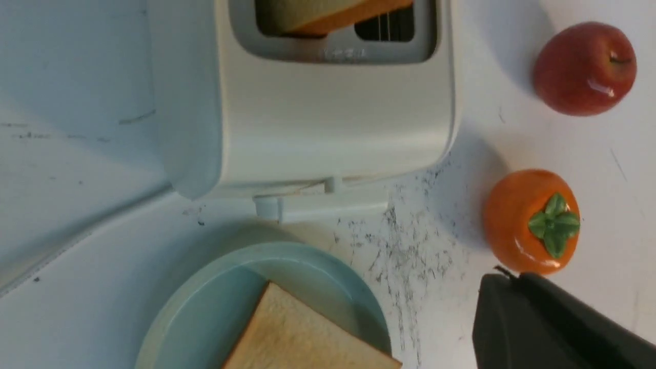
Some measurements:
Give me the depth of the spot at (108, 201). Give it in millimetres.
Approximately 305 millimetres.

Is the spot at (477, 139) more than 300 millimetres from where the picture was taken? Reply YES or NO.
YES

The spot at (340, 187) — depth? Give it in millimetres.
Somewhere near 223 millimetres.

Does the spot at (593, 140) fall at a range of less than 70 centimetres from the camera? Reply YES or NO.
YES

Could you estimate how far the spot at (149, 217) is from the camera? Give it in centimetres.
Somewhere near 31.5 centimetres.

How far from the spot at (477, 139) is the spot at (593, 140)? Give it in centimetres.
Estimated: 15.6 centimetres.

